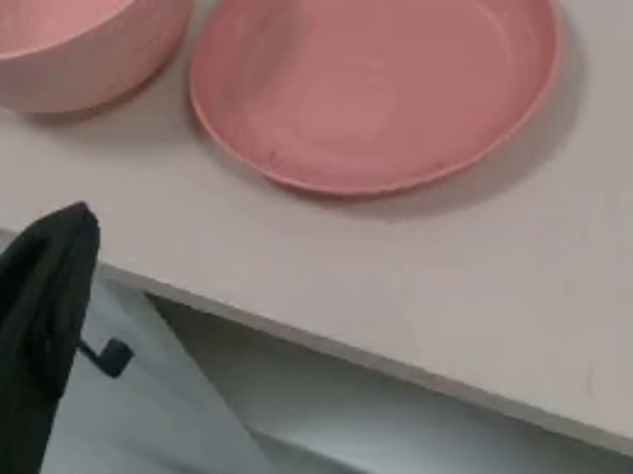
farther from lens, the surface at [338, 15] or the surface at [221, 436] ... The surface at [221, 436]
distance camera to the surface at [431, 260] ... 31.9 centimeters
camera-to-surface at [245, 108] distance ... 38.3 centimeters
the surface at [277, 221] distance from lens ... 34.4 centimeters
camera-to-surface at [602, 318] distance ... 29.1 centimeters
